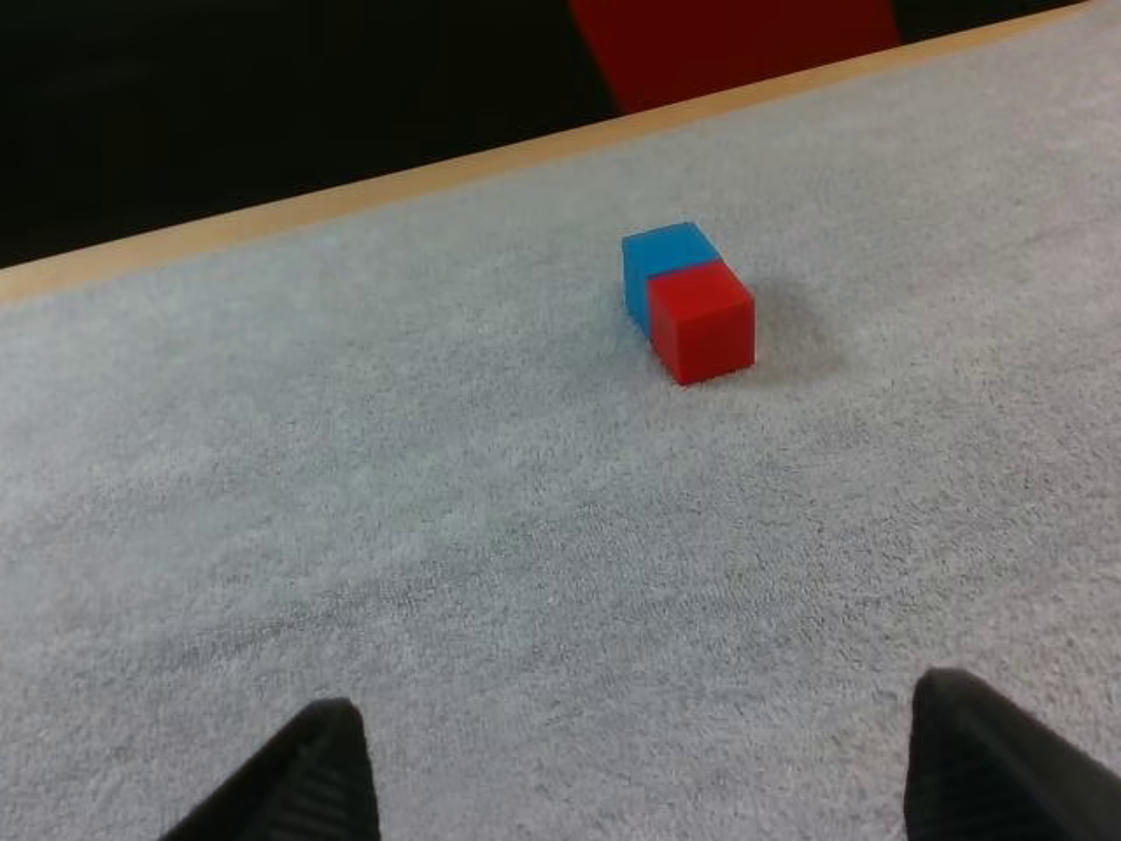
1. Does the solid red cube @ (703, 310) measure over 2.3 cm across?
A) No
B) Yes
B) Yes
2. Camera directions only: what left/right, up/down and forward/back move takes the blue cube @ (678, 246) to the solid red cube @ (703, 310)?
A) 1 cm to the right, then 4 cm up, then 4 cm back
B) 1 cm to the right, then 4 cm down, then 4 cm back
B) 1 cm to the right, then 4 cm down, then 4 cm back
